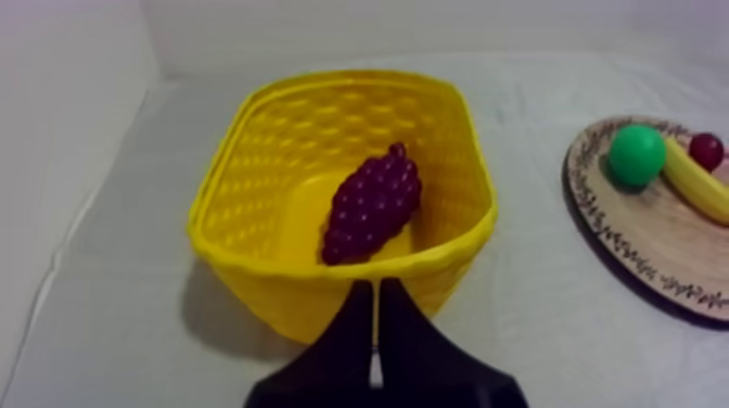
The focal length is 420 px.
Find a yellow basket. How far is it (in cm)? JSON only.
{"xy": [221, 189], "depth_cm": 29.7}
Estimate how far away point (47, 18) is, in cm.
35.2
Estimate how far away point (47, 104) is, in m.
0.372
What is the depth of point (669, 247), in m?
0.337
